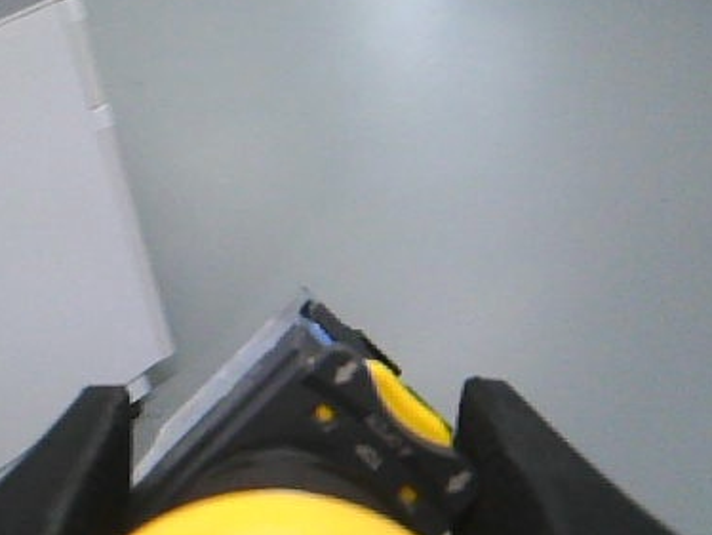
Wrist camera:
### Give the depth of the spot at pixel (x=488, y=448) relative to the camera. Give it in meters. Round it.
0.10 m.

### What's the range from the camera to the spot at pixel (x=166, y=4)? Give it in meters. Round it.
2.52 m.

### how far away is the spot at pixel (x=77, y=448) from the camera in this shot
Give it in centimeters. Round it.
10 cm.

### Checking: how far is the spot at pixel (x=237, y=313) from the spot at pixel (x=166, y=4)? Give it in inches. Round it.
49 in.

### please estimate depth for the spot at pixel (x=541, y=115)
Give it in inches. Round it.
79 in.

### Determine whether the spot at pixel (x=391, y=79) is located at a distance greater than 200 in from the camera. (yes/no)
No.

